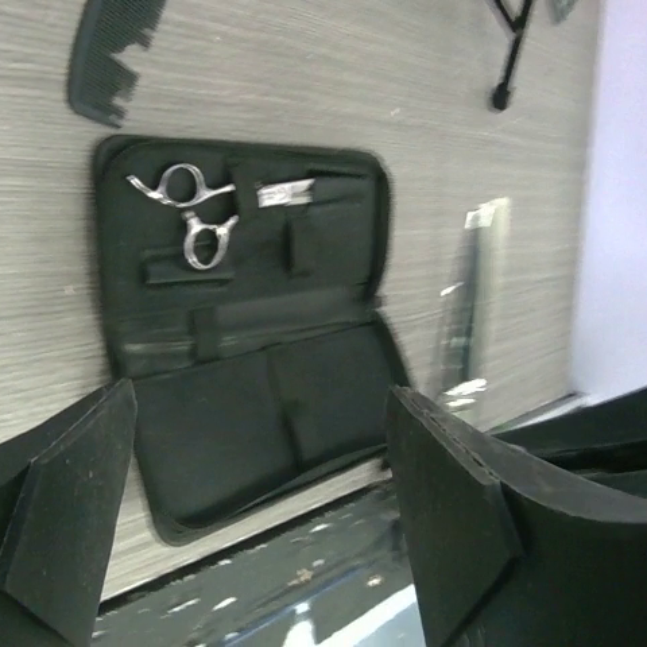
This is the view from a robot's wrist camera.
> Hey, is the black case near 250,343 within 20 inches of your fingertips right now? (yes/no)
yes
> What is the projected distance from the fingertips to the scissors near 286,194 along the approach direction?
8.1 inches
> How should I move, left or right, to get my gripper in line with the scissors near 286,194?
right
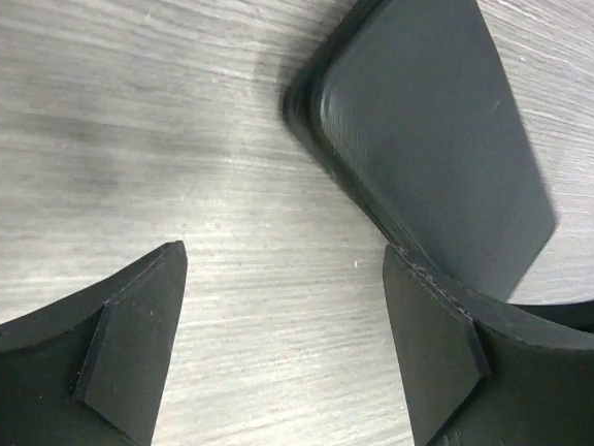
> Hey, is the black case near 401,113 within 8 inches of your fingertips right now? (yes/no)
yes
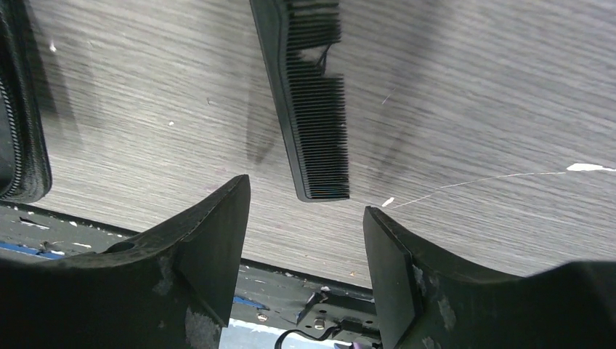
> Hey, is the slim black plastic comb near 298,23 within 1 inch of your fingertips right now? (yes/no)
no
